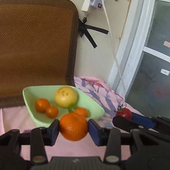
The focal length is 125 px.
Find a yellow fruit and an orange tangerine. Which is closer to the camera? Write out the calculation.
Yellow fruit: pixel (66, 96), depth ≈ 33.5 cm
Orange tangerine: pixel (73, 127), depth ≈ 13.3 cm
Depths: 13.3 < 33.5
Closer to the camera: orange tangerine
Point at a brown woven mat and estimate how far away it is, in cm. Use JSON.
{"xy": [19, 48], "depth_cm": 32.7}
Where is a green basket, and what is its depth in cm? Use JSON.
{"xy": [94, 102], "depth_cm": 32.8}
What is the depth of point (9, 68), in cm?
33.7
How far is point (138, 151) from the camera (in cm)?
6.1
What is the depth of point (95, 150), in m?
0.240
